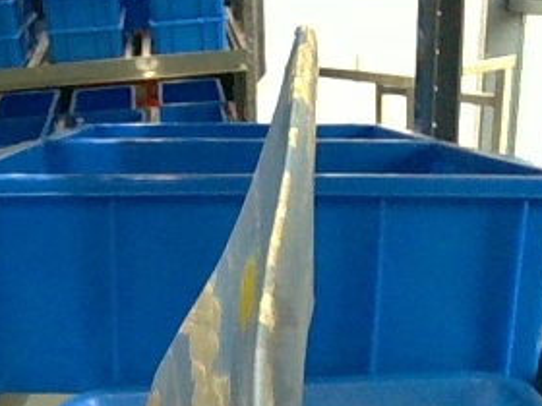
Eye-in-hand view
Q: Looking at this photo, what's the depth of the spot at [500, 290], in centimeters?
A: Around 56 cm.
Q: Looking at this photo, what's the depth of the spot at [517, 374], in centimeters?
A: Around 58 cm.
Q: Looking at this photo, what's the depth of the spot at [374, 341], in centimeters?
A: Around 55 cm.
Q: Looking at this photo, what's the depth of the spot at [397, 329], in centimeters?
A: Around 56 cm.
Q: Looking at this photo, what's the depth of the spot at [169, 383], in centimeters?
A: Around 14 cm.
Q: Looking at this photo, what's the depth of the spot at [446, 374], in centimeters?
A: Around 57 cm.
